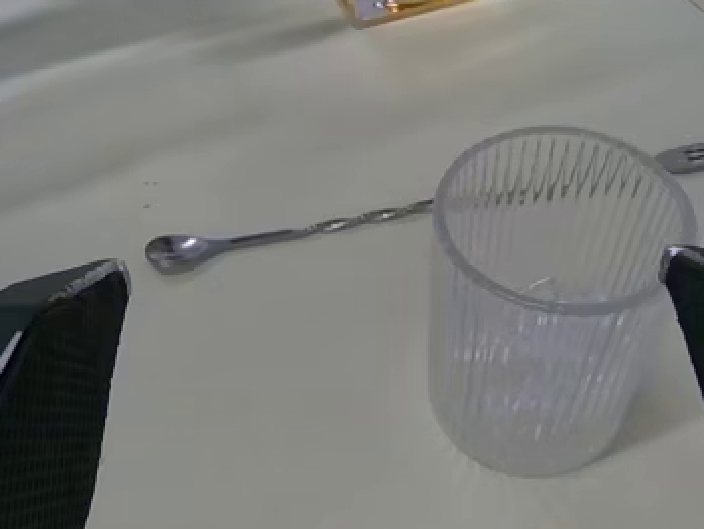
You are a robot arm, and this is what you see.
Tell me which of the spot at (608,11) and the spot at (700,277) is more distant from the lens. Answer: spot at (608,11)
Depth-wise, how much farther is the spot at (303,11) than the spot at (551,408) in cm? Just the number. Answer: 20.4
Tell me the distance from the viewpoint to the spot at (690,97). Measure in cm. Just the number. Answer: 38.1
